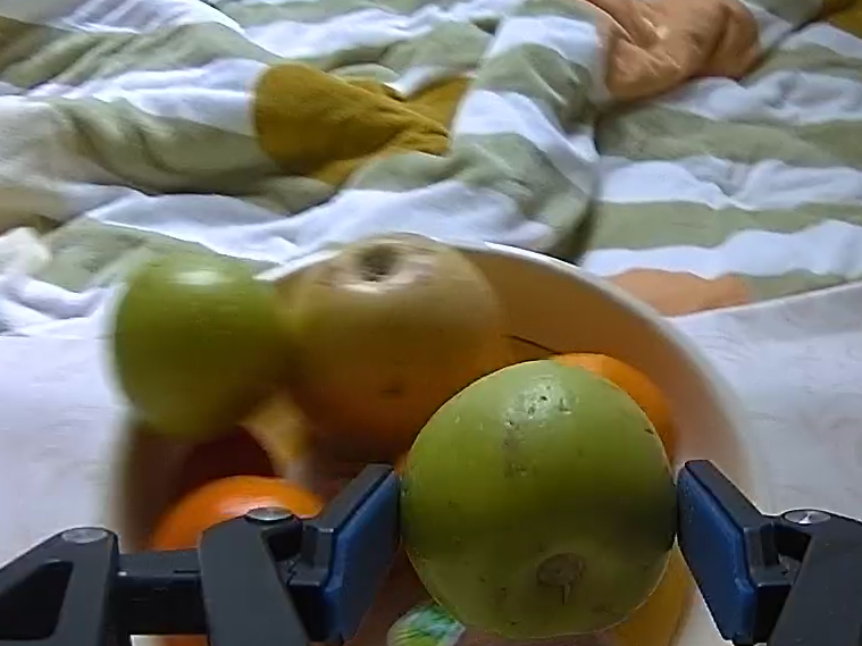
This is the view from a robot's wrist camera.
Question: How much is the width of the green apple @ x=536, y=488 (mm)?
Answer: Approx. 44 millimetres.

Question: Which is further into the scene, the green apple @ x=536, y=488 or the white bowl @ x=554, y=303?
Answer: The white bowl.

